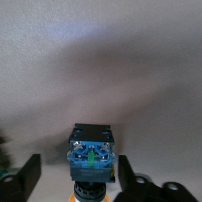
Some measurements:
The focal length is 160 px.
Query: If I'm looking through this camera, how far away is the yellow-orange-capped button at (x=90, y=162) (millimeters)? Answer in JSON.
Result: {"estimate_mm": 120}
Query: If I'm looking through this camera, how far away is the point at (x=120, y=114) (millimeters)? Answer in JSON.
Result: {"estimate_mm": 145}
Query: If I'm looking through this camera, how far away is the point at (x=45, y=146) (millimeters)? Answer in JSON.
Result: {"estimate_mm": 154}
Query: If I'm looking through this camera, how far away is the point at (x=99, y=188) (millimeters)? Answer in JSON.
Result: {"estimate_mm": 134}
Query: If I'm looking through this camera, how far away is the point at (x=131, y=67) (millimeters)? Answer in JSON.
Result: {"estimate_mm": 132}
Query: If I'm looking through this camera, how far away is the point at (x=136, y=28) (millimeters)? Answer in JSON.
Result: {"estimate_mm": 123}
